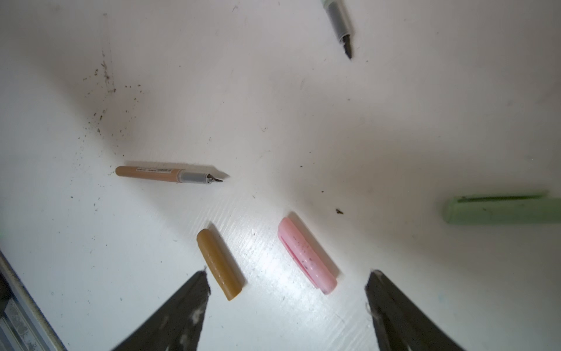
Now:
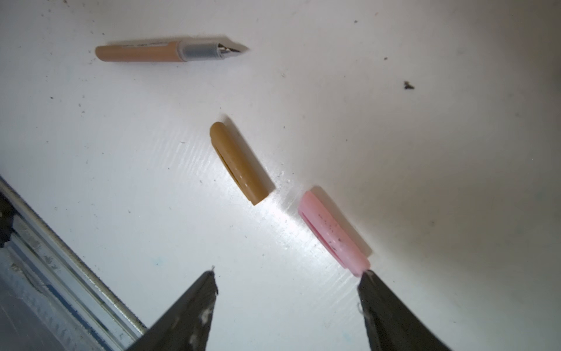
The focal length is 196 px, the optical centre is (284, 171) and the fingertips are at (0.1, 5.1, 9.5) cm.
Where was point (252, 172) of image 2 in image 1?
[228, 270]
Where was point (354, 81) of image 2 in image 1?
[303, 205]
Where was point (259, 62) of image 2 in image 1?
[237, 186]
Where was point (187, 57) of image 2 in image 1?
[183, 180]
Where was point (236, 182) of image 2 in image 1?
[216, 279]
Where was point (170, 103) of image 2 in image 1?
[167, 209]
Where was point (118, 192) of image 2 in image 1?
[114, 281]
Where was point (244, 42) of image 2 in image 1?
[226, 171]
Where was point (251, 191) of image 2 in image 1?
[227, 288]
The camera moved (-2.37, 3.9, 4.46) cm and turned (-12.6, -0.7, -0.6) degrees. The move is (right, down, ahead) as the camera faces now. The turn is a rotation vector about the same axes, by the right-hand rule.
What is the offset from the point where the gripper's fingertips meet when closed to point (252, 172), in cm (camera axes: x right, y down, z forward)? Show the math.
In image 1: (228, 270)
Lens distortion: small, but non-square pixels can throw off triangulation
Estimated depth ~ 13.4 cm
Right of the camera = (x - centre x) * depth / focal length = (252 - 284) * 13.4 / 196 = -2.2 cm
Down from the camera = (y - centre y) * depth / focal length = (172 - 171) * 13.4 / 196 = 0.1 cm
From the fingertips = (right, down, depth) - fingertips = (-2.2, 0.1, 13.4) - (0.1, 5.1, 9.5) = (-2.3, -5.0, 3.9) cm
Between the fingers? no
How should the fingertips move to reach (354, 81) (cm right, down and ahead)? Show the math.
In image 1: (303, 205)
Lens distortion: small, but non-square pixels can throw off triangulation
Estimated depth ~ 11.4 cm
Right of the camera ~ 4.0 cm
Down from the camera ~ -4.9 cm
From the fingertips = (right, down, depth) - fingertips = (4.0, -4.9, 11.4) - (0.1, 5.1, 9.5) = (3.9, -10.0, 1.9) cm
Between the fingers? no
